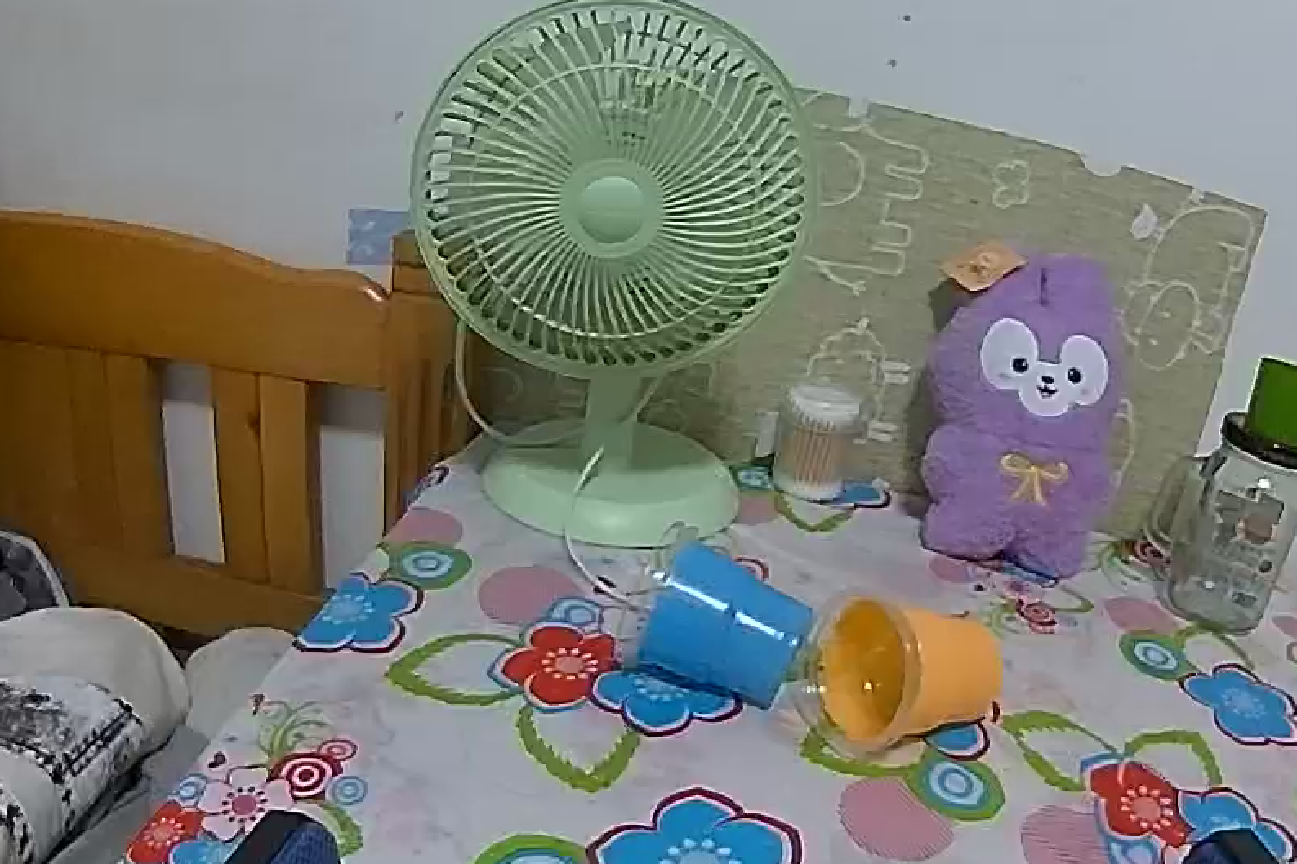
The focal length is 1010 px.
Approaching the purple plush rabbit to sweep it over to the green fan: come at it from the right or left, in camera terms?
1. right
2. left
1. right
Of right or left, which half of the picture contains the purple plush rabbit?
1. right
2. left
1. right
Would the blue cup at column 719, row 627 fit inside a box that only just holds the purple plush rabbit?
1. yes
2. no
1. yes
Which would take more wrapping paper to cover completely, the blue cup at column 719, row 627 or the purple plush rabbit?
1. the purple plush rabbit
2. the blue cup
1. the purple plush rabbit
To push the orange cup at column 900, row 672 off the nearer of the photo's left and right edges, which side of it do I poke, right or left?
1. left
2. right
1. left
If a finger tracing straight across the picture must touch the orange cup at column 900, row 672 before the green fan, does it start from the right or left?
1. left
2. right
2. right
